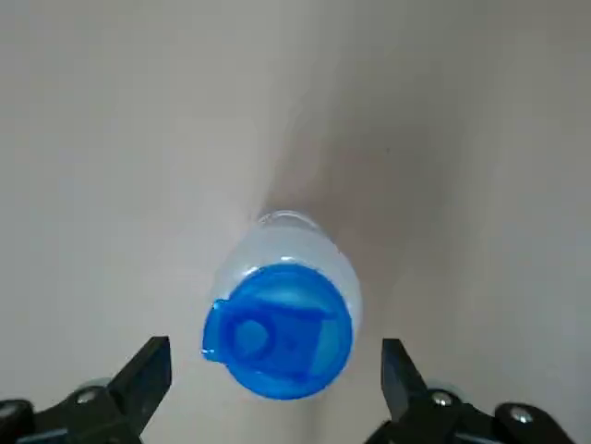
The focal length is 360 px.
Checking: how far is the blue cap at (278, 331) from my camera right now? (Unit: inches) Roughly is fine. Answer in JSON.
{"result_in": 7}
